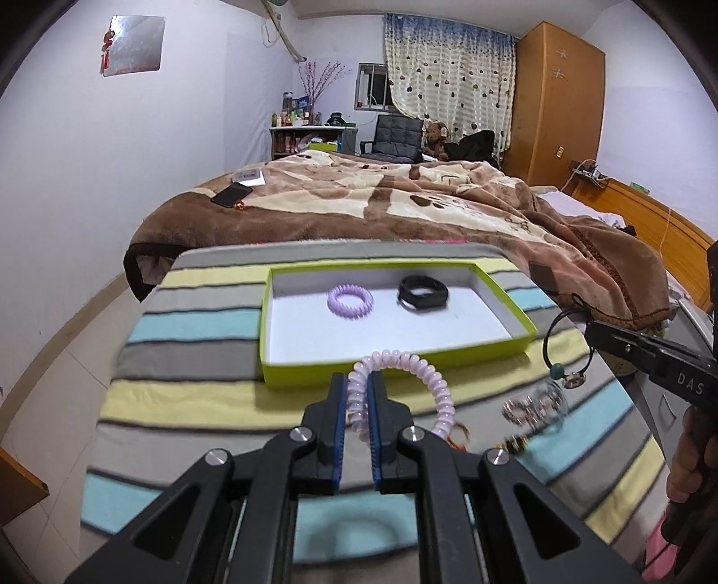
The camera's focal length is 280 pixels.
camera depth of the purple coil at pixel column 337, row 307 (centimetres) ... 30.0
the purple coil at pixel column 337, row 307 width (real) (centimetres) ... 5.3
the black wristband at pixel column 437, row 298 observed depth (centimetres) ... 31.7
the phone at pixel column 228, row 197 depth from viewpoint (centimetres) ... 74.7
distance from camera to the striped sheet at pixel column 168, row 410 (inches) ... 7.2
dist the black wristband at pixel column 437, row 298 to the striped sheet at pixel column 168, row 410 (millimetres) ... 304
